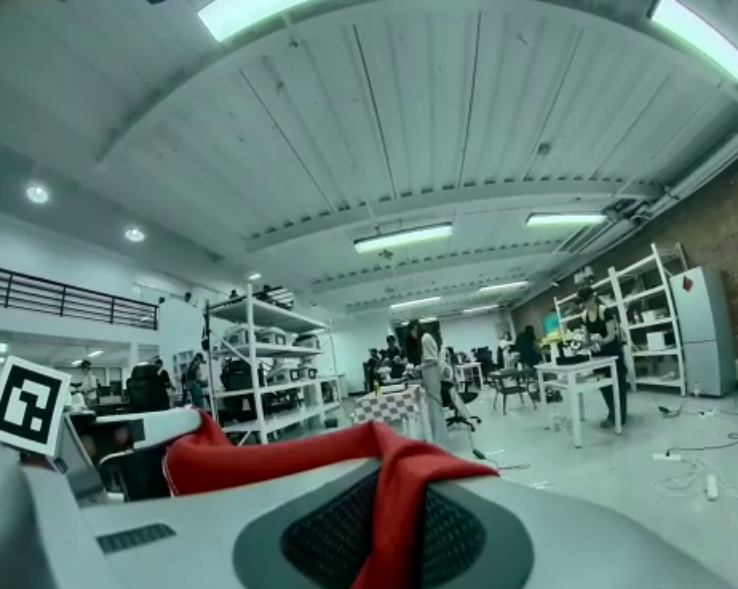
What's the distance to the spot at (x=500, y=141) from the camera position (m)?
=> 1.96
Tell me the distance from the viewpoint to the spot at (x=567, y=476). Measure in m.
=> 1.11
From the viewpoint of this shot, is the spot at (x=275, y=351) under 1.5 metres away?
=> no
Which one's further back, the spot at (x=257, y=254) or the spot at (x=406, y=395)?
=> spot at (x=257, y=254)
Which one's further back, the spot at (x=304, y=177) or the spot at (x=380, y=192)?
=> spot at (x=380, y=192)
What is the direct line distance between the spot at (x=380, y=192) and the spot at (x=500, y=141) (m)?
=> 1.33
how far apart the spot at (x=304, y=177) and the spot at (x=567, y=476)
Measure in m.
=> 3.46
